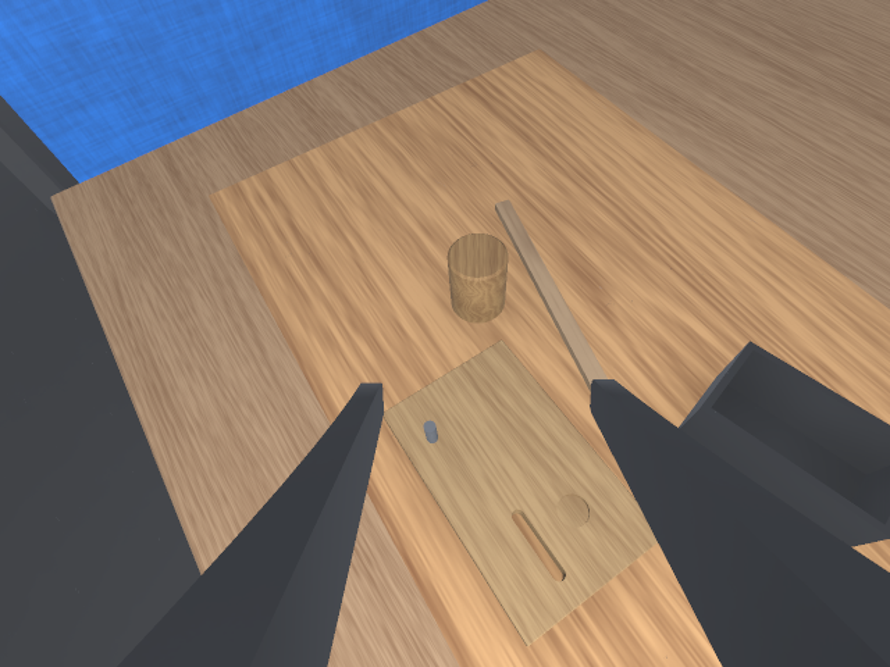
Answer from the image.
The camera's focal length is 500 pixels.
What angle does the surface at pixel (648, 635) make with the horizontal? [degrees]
about 0°
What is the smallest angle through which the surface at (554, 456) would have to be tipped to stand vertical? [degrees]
about 90°
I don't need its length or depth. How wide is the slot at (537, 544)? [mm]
about 7 mm
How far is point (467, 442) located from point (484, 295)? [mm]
about 89 mm
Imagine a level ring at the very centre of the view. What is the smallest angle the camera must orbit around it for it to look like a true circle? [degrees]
about 31°
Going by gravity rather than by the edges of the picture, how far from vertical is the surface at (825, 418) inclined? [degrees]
about 0°
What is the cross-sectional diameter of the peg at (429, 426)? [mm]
about 7 mm
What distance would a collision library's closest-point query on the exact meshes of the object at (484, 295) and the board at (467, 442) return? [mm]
about 21 mm
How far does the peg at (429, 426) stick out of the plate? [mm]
about 18 mm
